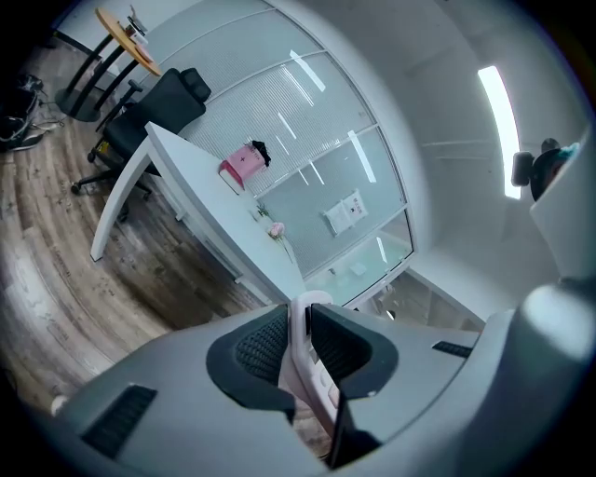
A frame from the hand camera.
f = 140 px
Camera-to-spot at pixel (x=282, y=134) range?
118.3 centimetres.
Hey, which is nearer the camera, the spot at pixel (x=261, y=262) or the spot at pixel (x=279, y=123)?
The spot at pixel (x=261, y=262).
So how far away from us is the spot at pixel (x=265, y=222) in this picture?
108.3 centimetres.
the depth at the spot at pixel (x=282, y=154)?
125.0 centimetres.
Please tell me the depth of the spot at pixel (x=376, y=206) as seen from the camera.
162.8 centimetres.
